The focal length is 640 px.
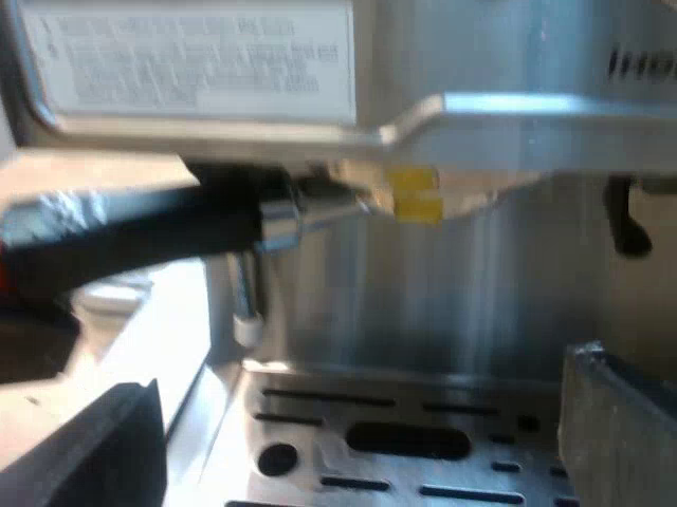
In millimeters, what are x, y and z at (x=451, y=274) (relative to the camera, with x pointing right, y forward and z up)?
(46, 288, -4)

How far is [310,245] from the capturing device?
0.287 metres

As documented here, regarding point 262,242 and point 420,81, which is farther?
point 262,242

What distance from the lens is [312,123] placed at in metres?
0.144

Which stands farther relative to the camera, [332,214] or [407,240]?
[407,240]

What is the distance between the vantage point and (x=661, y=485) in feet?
0.266

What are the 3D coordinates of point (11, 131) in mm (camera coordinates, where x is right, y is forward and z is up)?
(-79, 154, 32)

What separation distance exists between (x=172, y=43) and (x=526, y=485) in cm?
21.9

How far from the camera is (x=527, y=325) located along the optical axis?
0.300 m

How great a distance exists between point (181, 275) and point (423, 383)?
0.177 meters

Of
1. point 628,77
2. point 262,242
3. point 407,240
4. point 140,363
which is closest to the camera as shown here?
point 628,77

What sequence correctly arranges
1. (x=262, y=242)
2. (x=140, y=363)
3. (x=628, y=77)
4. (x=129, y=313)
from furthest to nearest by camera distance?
(x=129, y=313) > (x=140, y=363) > (x=262, y=242) > (x=628, y=77)

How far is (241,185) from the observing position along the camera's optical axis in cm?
19.9

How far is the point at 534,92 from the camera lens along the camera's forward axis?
0.439 ft

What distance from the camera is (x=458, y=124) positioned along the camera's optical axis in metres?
0.139

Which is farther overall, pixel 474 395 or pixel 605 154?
pixel 474 395

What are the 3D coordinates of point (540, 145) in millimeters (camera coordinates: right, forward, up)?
(41, 140, 26)

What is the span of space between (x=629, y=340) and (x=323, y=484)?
0.153m

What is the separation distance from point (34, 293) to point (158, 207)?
0.131 feet

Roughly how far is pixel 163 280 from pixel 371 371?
0.157 m

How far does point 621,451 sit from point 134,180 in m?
0.614

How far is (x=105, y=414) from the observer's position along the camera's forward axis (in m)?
0.087

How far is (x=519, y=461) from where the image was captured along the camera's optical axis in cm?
27.8
